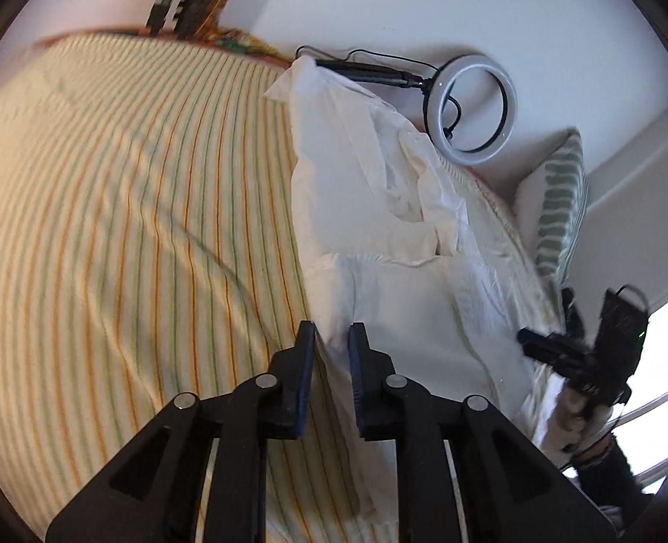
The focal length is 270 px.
- Distance of the point at (247, 155) from the lens (centimetres)? A rough figure will do.
- 16 cm
- Work out how far the point at (247, 155) is from the point at (151, 217). In centimetres, please. A rough figure will do.
- 8 cm
- What distance is there between the point at (305, 184) and the point at (132, 273) (centimetres)? A rough figure will do.
- 11 cm
- depth of the point at (261, 270)
In centimetres, please. A rough figure will do.
- 13 cm
- What's the z-distance of the point at (218, 427) from the camera (centimetres)? A rough figure will do.
- 6 cm
- Looking at this photo, what's the depth of the point at (151, 217) (centimetres)? A rough figure will do.
- 10 cm
- For this image, determine the depth of the point at (247, 205). In centimetres, please. A rough figure will do.
- 14 cm
